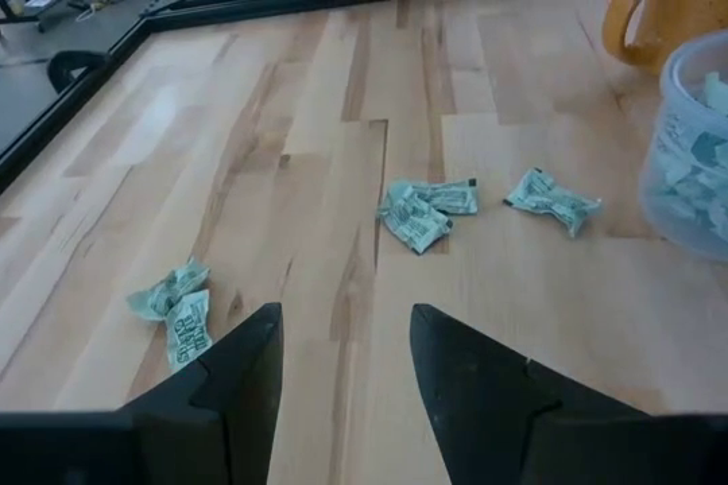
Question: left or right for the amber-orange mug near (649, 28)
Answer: Right

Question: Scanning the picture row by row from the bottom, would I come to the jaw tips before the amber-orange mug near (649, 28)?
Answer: Yes

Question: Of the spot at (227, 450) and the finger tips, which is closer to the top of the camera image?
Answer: The finger tips

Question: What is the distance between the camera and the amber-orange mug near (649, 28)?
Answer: 33.3 centimeters

